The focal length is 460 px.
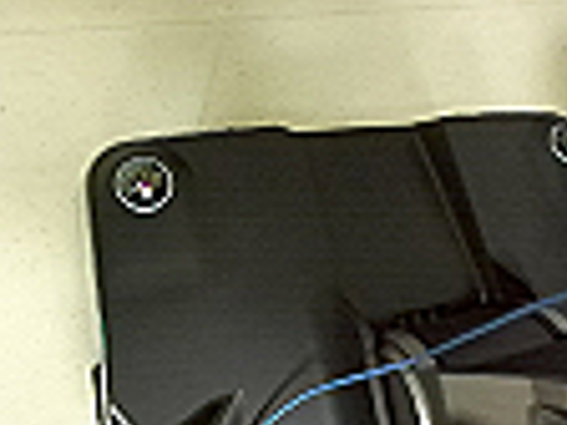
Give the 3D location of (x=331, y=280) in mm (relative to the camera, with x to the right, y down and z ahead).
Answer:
(49, 69, 457)

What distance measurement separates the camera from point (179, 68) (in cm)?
79.9

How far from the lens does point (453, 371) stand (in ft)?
1.149

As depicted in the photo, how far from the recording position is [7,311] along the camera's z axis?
2.164 feet

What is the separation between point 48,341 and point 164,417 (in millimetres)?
340

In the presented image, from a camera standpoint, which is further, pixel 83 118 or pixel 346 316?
pixel 83 118

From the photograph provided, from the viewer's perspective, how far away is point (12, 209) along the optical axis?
0.691 meters

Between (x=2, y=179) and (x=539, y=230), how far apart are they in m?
0.744

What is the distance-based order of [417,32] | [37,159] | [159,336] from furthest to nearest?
[417,32]
[37,159]
[159,336]

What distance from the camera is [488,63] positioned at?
3.234ft

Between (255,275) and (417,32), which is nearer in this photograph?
(255,275)

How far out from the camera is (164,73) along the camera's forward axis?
790 millimetres

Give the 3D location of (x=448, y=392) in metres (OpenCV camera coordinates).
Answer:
(0.128, 0.140, 0.348)

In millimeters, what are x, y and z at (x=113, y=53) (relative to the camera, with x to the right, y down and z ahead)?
(-279, -264, 777)

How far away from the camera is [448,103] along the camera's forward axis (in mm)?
934

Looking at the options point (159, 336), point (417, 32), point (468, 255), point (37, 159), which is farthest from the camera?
point (417, 32)

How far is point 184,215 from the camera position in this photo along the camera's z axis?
458 millimetres

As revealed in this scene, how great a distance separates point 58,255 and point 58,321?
3.73 inches

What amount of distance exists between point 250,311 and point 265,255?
5.7 cm

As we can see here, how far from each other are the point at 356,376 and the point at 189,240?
202 millimetres

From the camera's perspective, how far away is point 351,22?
913 mm

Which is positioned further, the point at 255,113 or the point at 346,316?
the point at 255,113

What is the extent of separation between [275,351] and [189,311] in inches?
3.50
